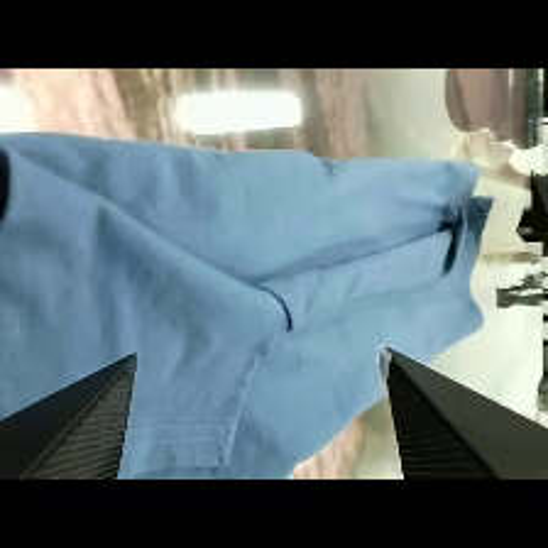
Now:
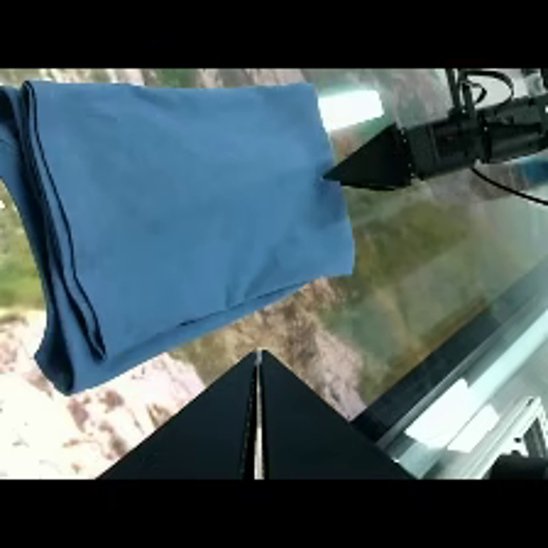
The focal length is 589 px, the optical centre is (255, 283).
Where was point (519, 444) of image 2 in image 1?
out of view
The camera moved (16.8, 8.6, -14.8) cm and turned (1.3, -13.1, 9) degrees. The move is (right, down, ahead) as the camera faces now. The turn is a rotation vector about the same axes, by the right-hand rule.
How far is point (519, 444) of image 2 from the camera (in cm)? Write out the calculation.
Match in image 1: out of view, so can't triangulate
Depth by eye ≈ 84.0 cm
